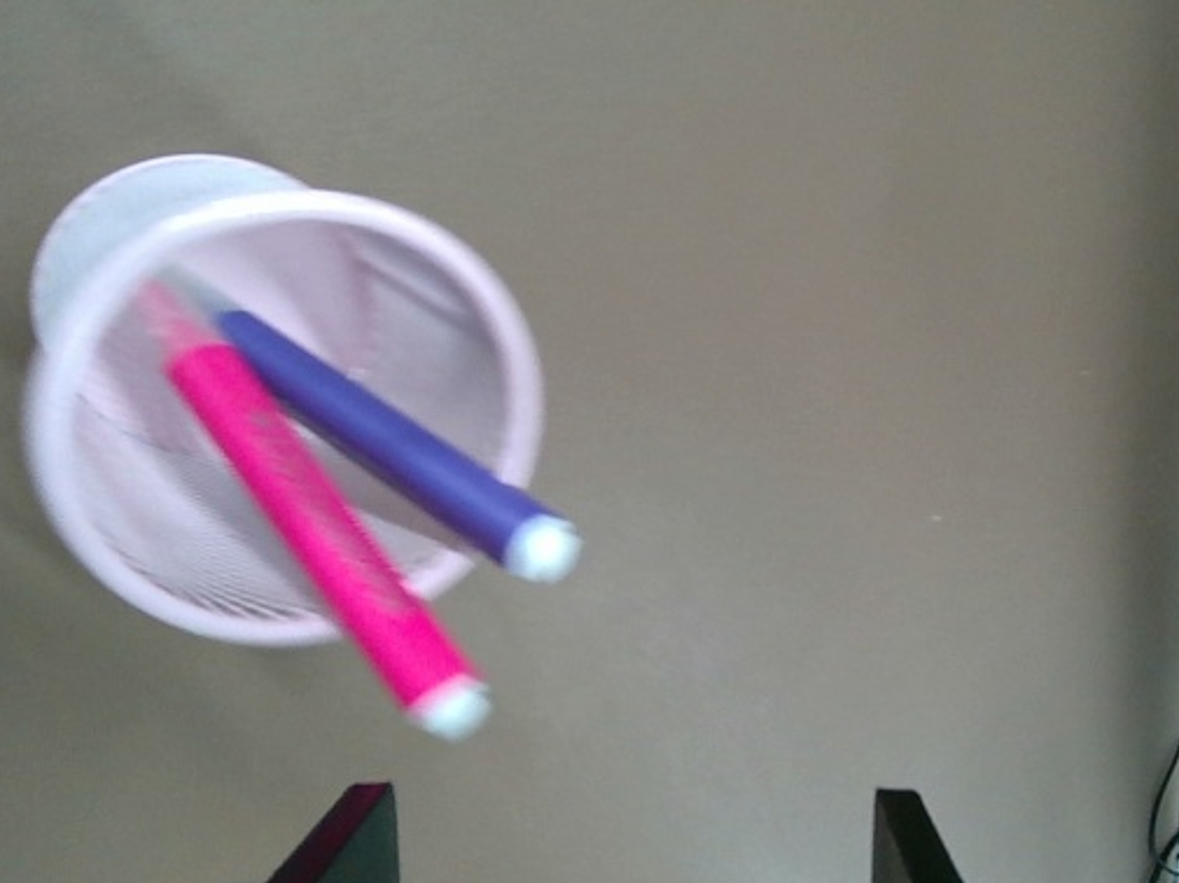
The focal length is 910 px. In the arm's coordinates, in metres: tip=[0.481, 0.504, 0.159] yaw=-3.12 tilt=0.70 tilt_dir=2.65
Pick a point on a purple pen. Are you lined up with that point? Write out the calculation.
Purple pen: at (384, 447)
Going straight down, the gripper lands at: (348, 501)
Error right in the picture: about -0.017 m (as if seen from straight overhead; perspective puts the point's pixel right of the landing spot)
Error up in the picture: about 0.057 m
Picture right, in the arm's axes = (cos(yaw), sin(yaw)) = (cos(-3.12), sin(-3.12)) = (-1.000, -0.022)
Picture up, in the arm's axes = (-sin(yaw), cos(yaw)) = (0.022, -1.000)
Move = error right * picture right + error up * picture up = -0.017 * (-1.000, -0.022) + 0.057 * (0.022, -1.000) = (0.018, -0.057) m
Target = tip + move = (0.481, 0.504) + (0.018, -0.057) = (0.499, 0.447) m
Distance to move = sqrt(0.018^2 + (-0.057)^2) = 0.060 m
Lined up (within 0.02 m)? 0.060 >= 0.02, so no
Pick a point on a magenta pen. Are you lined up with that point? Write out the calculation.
Magenta pen: at (304, 522)
Going straight down, the gripper lands at: (348, 501)
Error right in the picture: about -0.036 m
Error up in the picture: about 0.052 m (as if seen from straight overhead; perspective puts the point's pixel below the landing spot)
Picture right, in the arm's axes = (cos(yaw), sin(yaw)) = (cos(-3.12), sin(-3.12)) = (-1.000, -0.022)
Picture up, in the arm's axes = (-sin(yaw), cos(yaw)) = (0.022, -1.000)
Move = error right * picture right + error up * picture up = -0.036 * (-1.000, -0.022) + 0.052 * (0.022, -1.000) = (0.037, -0.051) m
Target = tip + move = (0.481, 0.504) + (0.037, -0.051) = (0.518, 0.453) m
Distance to move = sqrt(0.037^2 + (-0.051)^2) = 0.063 m
Lined up (within 0.02 m)? 0.063 >= 0.02, so no
